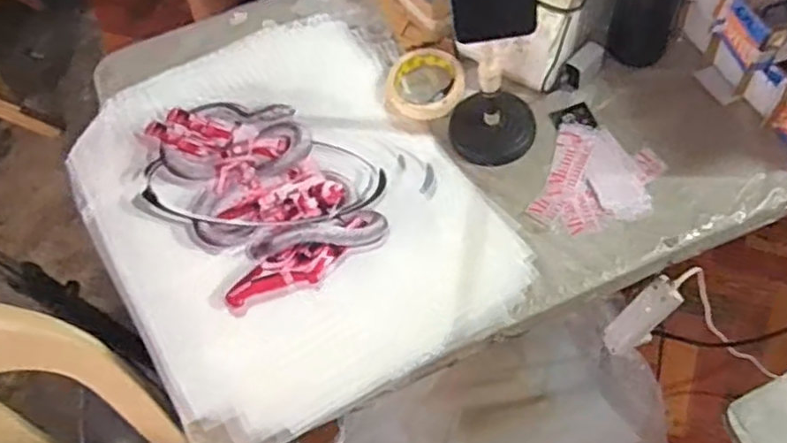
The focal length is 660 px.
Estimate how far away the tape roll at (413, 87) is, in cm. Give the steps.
Edge pixels: (384, 86), (465, 85)
True size ≈ 10.5 cm
Size in pixels = √((465 - 384)² + (86 - 85)²) = 81 px
Depth = focal length × true size / size in pixels = 660 × 10.5 / 81 = 85.6 cm
